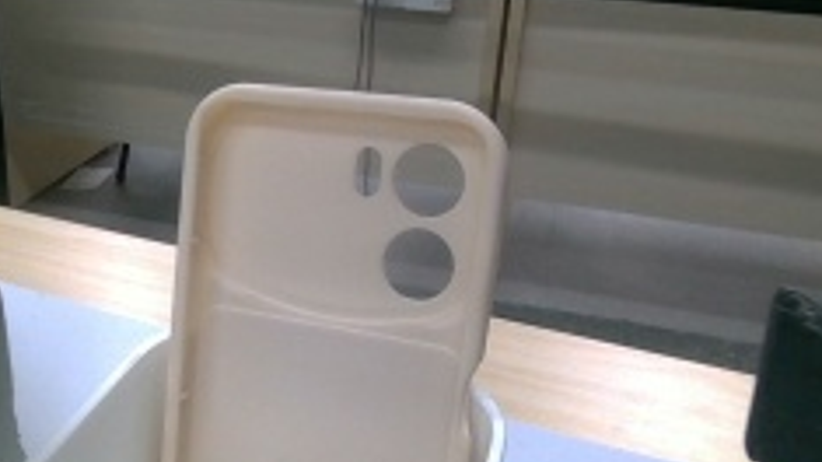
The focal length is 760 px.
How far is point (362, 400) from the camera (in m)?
0.198
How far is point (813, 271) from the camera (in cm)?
138.9
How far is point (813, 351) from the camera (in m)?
0.080
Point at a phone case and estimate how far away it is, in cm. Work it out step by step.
Location: (341, 229)
Opposite edges: (168, 377), (471, 401)
Size in pixels = sqrt((471 - 168)**2 + (401 - 377)**2) = 304 px
Real size ~ 8.0 cm
Depth = focal length * real size / size in pixels = 760 * 8.0 / 304 = 20.0 cm
